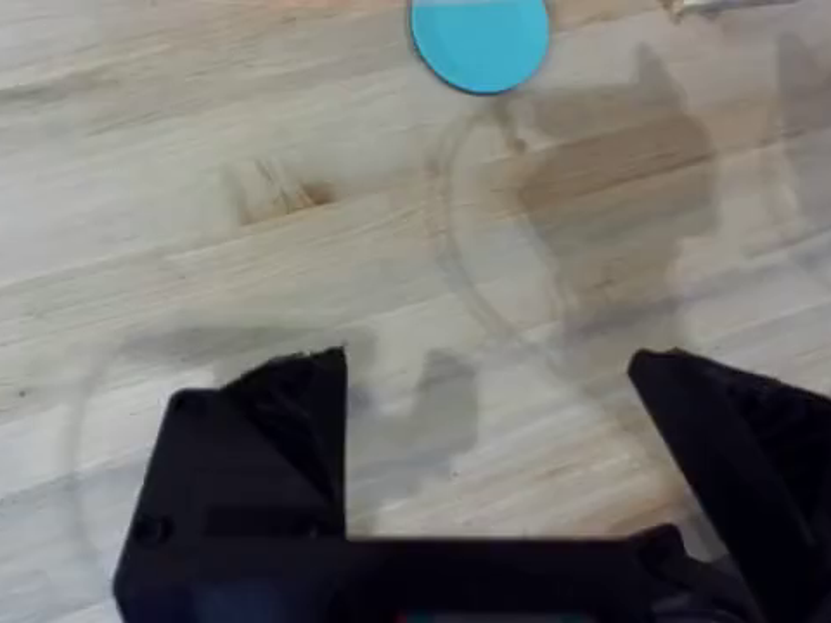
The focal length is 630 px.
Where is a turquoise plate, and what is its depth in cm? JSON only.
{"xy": [482, 40], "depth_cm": 50.7}
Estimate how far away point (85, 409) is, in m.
0.44
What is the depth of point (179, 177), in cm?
46.5
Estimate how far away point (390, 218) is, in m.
0.49
